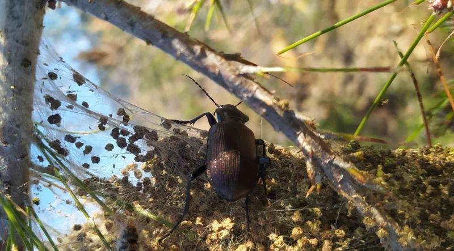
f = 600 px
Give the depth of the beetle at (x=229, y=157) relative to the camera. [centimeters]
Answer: Roughly 16.6 centimeters.
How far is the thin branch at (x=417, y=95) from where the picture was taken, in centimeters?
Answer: Roughly 15.3 centimeters.
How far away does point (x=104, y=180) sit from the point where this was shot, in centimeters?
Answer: Roughly 16.4 centimeters.
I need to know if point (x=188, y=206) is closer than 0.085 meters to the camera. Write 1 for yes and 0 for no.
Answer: 0
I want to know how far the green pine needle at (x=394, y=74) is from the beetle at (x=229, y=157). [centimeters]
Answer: Roughly 5.1 centimeters.
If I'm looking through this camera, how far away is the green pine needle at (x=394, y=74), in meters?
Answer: Roughly 0.139 meters.
